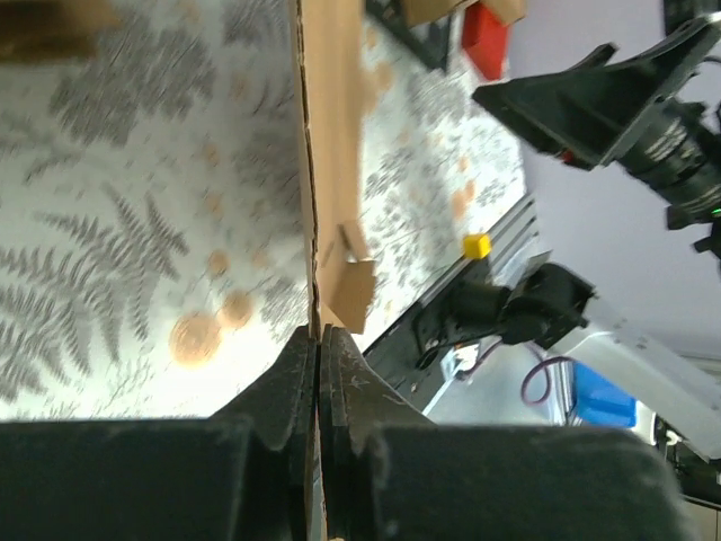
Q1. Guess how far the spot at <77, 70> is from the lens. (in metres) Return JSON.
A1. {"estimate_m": 0.268}

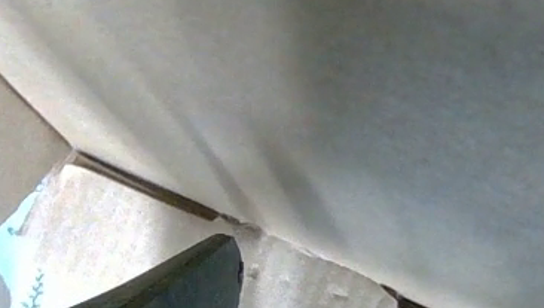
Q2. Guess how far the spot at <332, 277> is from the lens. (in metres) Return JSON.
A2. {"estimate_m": 0.157}

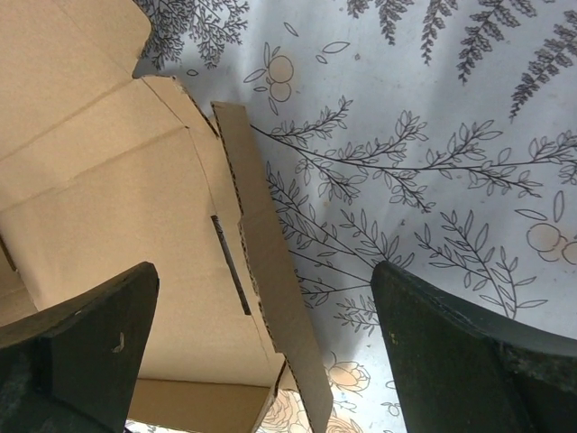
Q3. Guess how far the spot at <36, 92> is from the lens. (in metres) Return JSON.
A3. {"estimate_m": 0.164}

